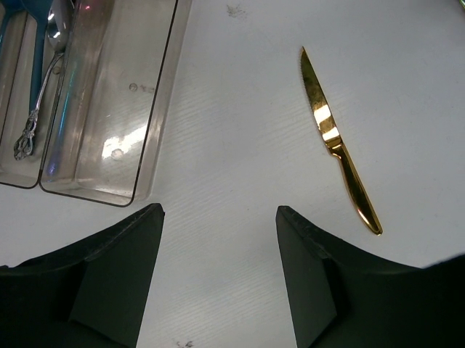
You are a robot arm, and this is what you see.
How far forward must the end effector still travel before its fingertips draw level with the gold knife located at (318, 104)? 6.7 inches forward.
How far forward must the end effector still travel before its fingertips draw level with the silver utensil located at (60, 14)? 8.4 inches forward.
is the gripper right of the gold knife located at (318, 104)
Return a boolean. false
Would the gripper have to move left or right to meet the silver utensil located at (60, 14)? From what I can see, left.
